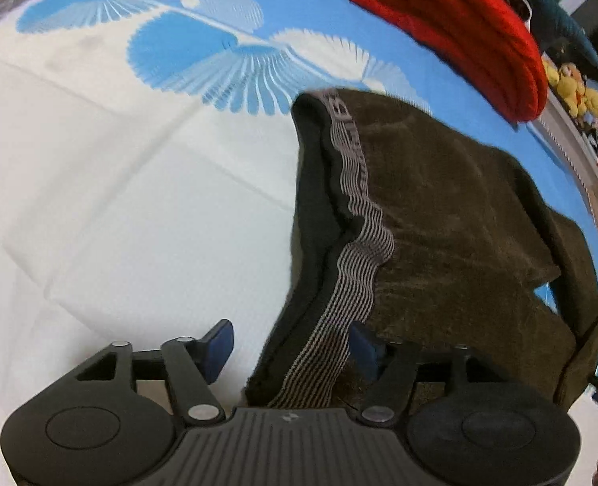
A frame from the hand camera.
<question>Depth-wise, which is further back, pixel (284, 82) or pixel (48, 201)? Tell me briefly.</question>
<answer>Out of pixel (284, 82) and pixel (48, 201), the one further from the camera is pixel (284, 82).</answer>
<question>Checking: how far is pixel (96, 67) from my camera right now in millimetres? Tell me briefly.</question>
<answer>Seen from the camera, pixel (96, 67) lies at a depth of 215 mm.</answer>
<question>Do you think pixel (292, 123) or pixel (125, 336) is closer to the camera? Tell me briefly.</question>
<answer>Between pixel (292, 123) and pixel (125, 336), the lens is nearest to pixel (125, 336).</answer>
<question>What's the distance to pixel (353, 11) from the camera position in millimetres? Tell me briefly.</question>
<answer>Pixel (353, 11) lies at roughly 481 mm from the camera.</answer>
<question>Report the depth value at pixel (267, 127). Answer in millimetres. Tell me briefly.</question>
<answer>From where the picture was taken, pixel (267, 127) is about 255 mm away.</answer>
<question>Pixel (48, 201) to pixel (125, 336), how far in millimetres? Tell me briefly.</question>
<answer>As the crow flies, pixel (48, 201) to pixel (125, 336) is 119 mm.</answer>
